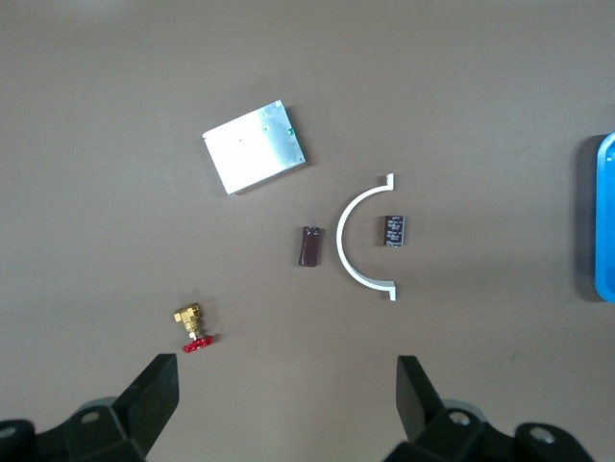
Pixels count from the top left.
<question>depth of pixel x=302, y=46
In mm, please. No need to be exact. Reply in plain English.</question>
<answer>About 579 mm.</answer>
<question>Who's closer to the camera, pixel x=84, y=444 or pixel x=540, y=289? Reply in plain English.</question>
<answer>The closer one is pixel x=84, y=444.</answer>
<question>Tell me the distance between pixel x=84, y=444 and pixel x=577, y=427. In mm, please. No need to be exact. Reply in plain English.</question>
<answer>roughly 788 mm</answer>
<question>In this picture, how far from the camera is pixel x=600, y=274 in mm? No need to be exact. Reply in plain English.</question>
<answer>The camera is 566 mm from pixel x=600, y=274.</answer>
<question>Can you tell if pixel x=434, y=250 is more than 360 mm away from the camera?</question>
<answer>Yes.</answer>
